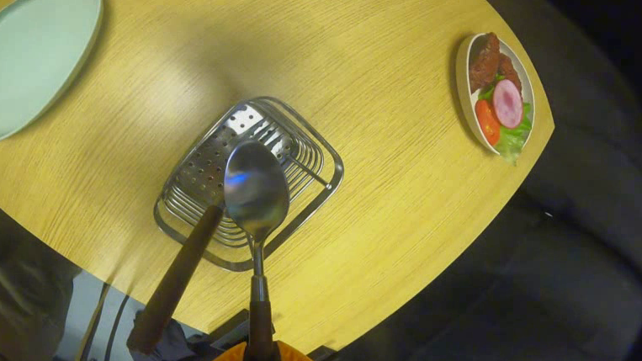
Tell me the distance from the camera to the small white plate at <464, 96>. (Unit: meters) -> 0.284 metres
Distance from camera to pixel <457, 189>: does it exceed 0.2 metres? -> yes
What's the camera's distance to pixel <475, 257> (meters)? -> 0.429 metres
